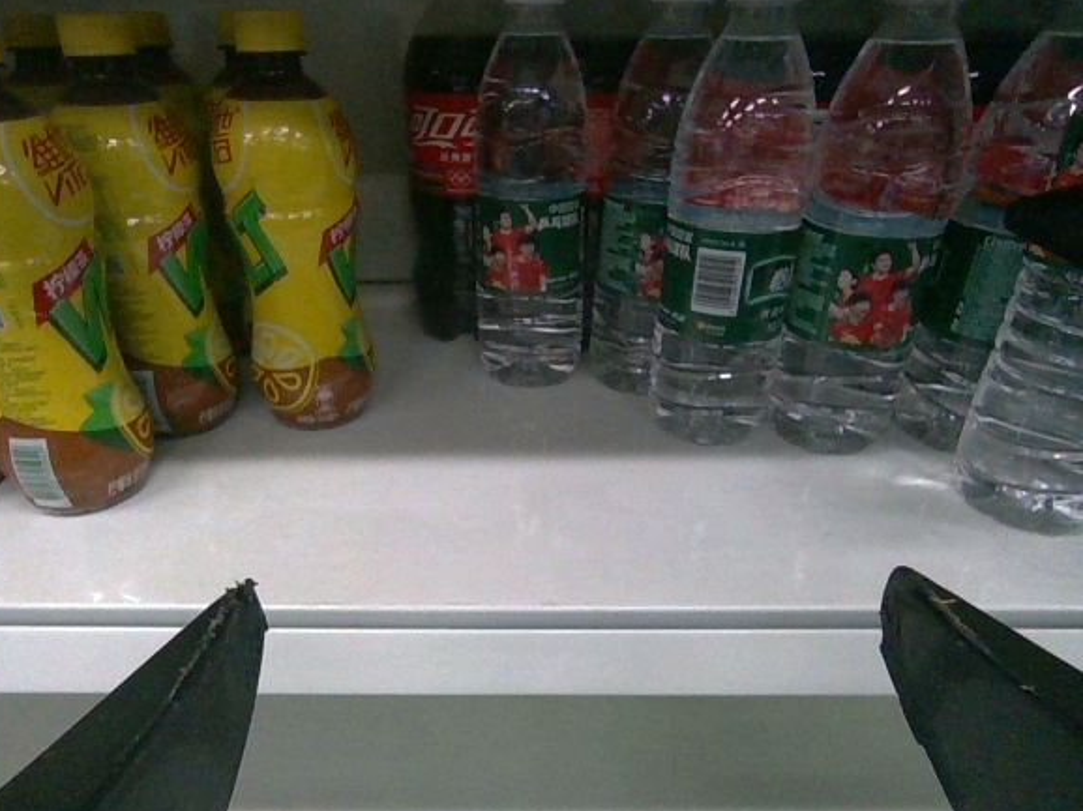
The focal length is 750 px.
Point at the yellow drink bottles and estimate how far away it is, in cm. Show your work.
Pixel: (298, 227)
Edges: (230, 229), (359, 207)
Size in the image = sqrt((359 - 230)^2 + (229 - 207)^2) = 131 px
Physical size ≈ 6.3 cm
Depth = focal length * physical size / size in the image = 750 * 6.3 / 131 = 36.1 cm
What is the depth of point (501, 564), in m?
0.328
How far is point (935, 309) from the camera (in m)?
0.371
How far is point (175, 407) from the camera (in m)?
0.401
